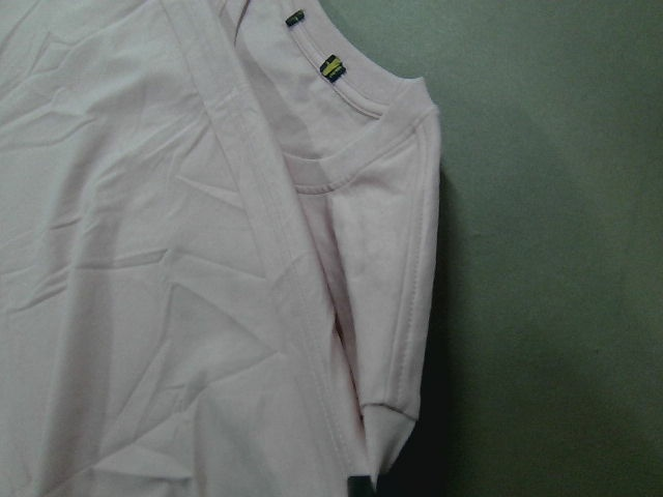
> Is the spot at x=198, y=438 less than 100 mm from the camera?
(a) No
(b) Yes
(a)
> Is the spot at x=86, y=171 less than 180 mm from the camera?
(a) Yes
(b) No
(b)
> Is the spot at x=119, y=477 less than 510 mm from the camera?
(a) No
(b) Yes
(b)
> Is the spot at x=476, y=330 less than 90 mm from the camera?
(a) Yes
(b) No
(b)
